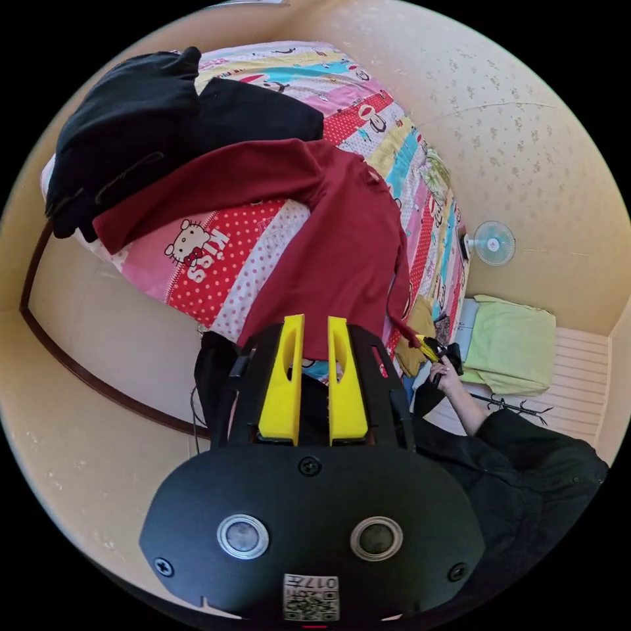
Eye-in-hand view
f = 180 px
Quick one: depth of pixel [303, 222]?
0.365 meters
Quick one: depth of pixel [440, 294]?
0.852 meters
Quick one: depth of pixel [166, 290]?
0.248 meters
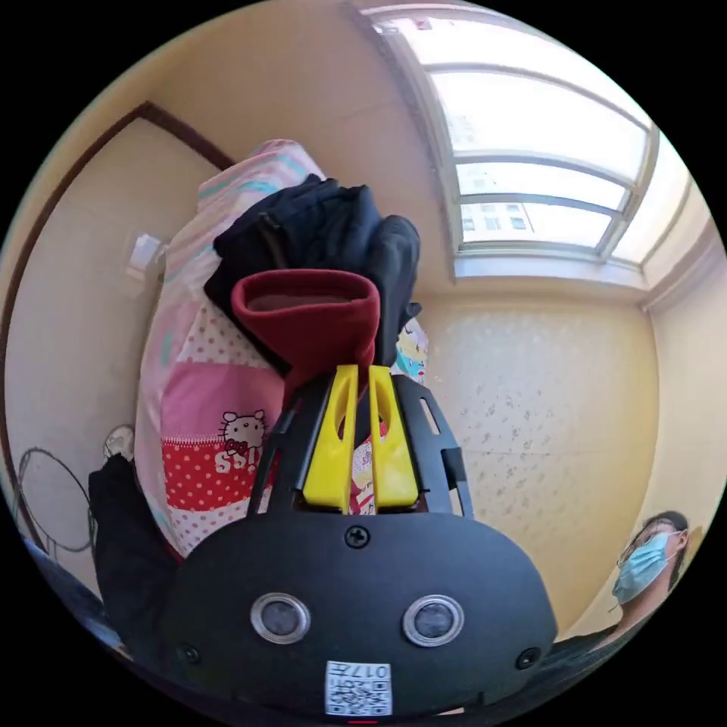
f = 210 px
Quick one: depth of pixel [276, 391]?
0.387 meters
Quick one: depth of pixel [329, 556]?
0.041 meters
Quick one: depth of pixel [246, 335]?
0.340 meters
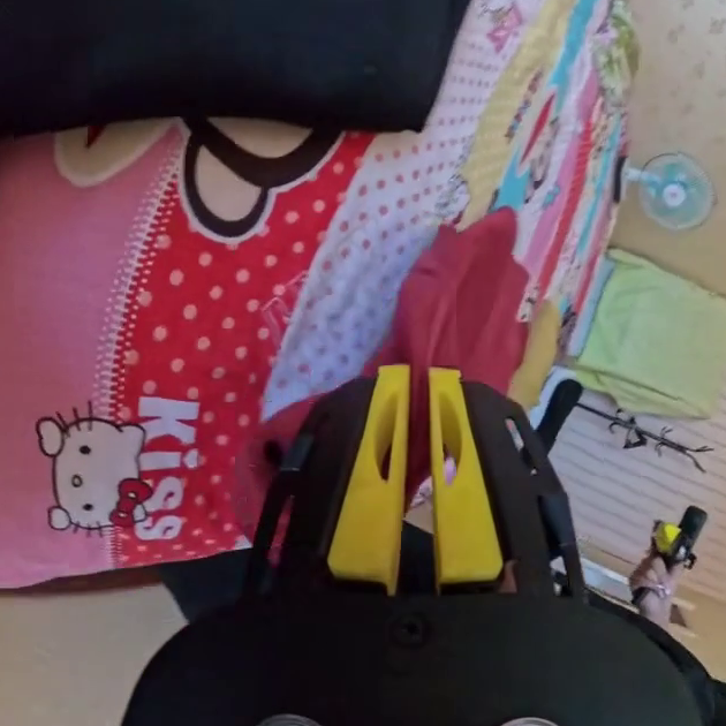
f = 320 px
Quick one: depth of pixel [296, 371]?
0.217 meters
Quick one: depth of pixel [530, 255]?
0.498 meters
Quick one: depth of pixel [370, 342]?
0.265 meters
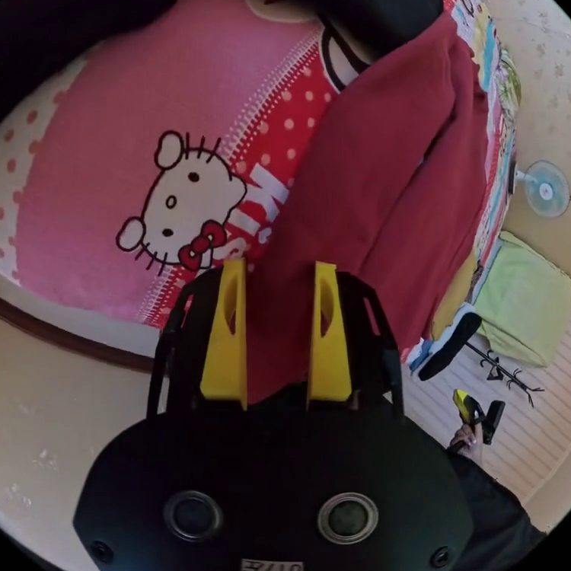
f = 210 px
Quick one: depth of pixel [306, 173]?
0.129 meters
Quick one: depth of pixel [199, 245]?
0.121 meters
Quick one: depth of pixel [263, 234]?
0.140 meters
